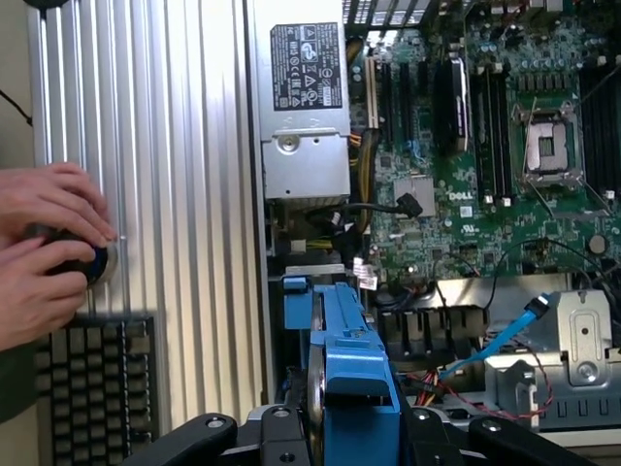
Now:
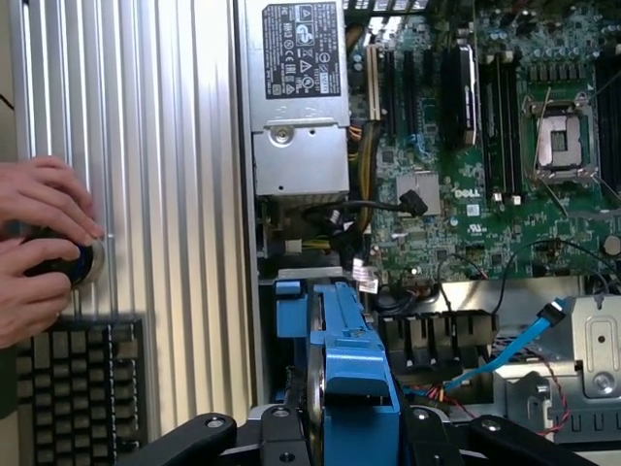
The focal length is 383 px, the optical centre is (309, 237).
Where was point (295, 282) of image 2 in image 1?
[301, 277]
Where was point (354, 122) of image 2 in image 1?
[354, 130]
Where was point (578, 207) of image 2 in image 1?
[565, 208]
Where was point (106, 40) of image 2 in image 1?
[119, 52]
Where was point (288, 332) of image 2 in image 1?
[295, 324]
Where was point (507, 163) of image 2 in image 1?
[498, 167]
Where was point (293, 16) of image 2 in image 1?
[298, 36]
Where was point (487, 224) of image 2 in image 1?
[480, 225]
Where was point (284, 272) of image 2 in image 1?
[291, 269]
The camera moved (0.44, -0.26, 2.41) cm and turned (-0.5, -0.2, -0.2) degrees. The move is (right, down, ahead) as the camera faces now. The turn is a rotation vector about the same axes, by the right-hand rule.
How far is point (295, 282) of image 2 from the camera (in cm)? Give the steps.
Match in image 1: (301, 277)
Lens distortion: small
Corrected for the turn = (301, 277) rotated by (0.5, 0.2, 0.2) degrees = (302, 274)
Shift in y = 274 − 282 = -8 px, too small to triangulate
Depth by eye ≈ 26.6 cm
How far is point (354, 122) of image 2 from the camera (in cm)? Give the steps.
Match in image 1: (354, 130)
Lens distortion: small
Corrected for the turn = (354, 130) rotated by (0.5, 0.2, 0.2) degrees = (356, 127)
Shift in y = 127 − 122 = 5 px, too small to triangulate
Depth by eye ≈ 39.3 cm
